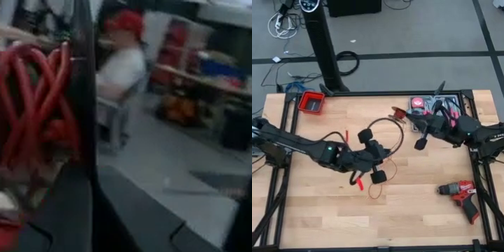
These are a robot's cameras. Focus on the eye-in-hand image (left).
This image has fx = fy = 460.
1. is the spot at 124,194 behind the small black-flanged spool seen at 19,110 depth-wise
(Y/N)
N
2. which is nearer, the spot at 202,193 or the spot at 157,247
the spot at 157,247
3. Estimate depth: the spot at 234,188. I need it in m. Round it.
about 4.3 m
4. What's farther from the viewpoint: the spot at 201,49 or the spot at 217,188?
the spot at 201,49
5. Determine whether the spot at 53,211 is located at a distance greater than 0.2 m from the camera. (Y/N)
N
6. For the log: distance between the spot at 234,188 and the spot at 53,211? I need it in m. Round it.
about 4.4 m
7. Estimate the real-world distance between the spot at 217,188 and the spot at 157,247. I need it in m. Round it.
about 4.2 m
